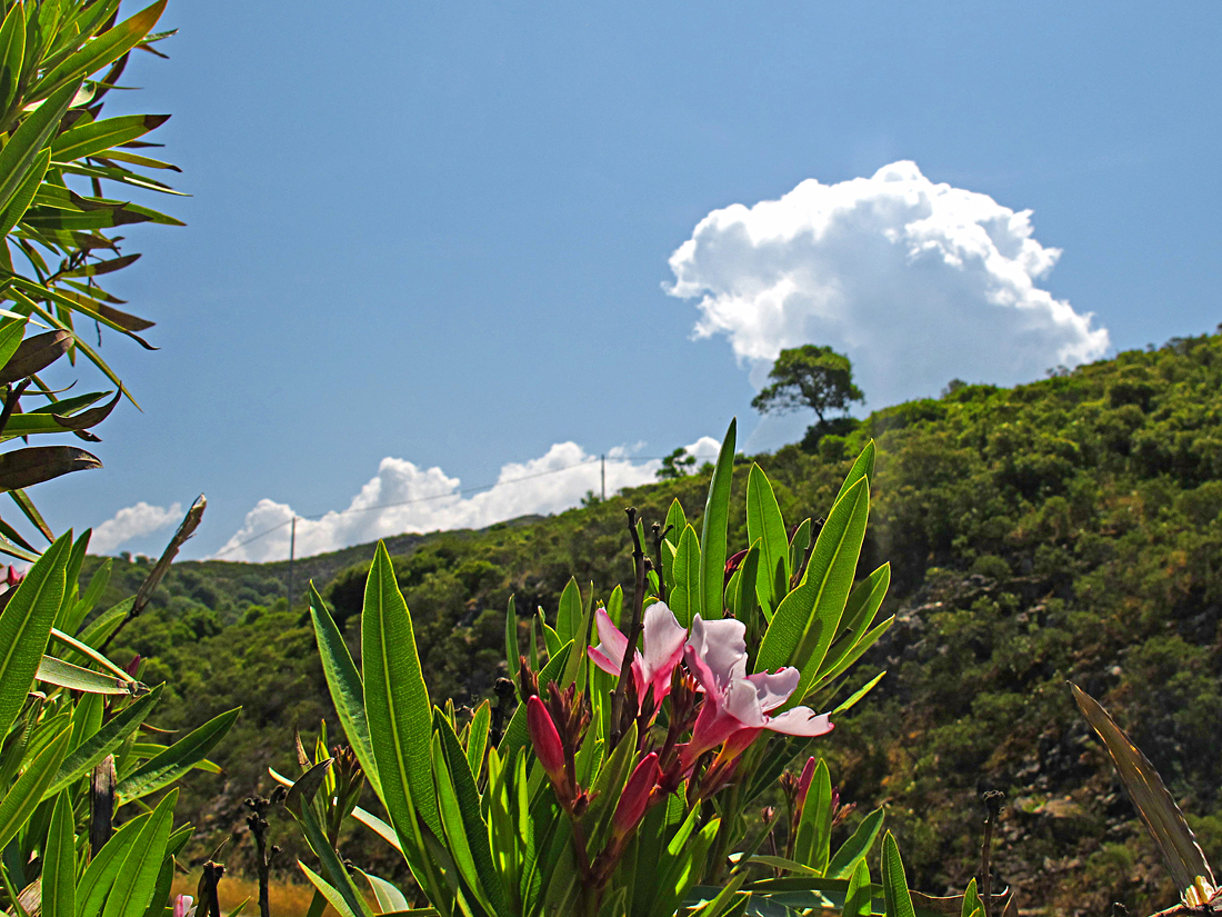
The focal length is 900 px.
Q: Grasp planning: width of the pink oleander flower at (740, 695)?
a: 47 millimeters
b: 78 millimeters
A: a
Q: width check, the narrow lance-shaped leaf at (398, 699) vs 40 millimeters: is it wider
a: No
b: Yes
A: a
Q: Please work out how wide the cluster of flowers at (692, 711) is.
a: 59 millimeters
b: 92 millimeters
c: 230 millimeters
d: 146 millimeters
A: b
